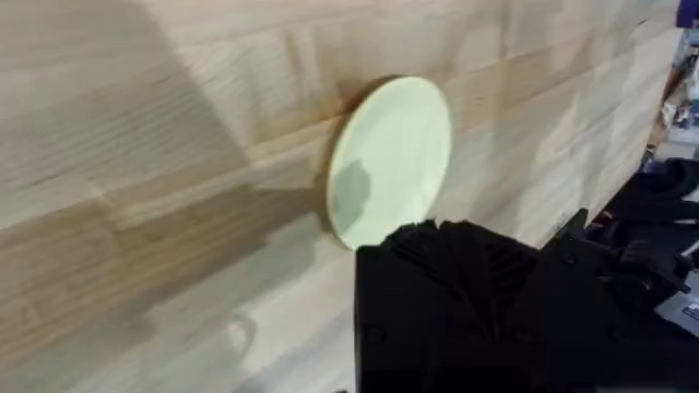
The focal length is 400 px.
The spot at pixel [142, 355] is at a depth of 7.1 inches.
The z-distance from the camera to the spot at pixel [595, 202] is 28.6 inches.
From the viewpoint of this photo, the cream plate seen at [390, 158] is 9.9 inches away.
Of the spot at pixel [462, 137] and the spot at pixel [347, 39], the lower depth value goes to the spot at pixel [347, 39].
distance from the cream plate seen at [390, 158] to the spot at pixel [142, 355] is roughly 6.7 inches
